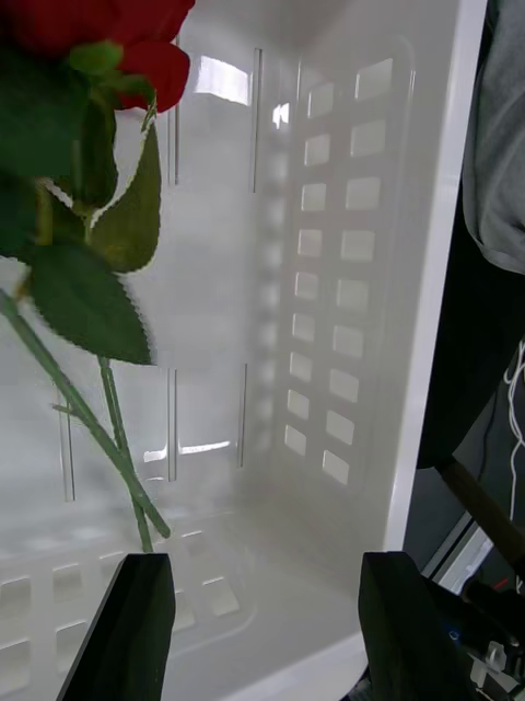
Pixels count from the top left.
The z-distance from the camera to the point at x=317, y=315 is 25.1 cm.
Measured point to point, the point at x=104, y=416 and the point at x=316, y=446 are 12.6 cm apart.
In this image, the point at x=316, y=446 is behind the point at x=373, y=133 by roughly 6.0 cm.
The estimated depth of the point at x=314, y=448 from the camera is 26.5 cm.
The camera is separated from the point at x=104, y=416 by 24.1 cm.
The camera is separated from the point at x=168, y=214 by 23.2 cm.
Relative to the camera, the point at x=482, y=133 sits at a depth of 55.2 cm.
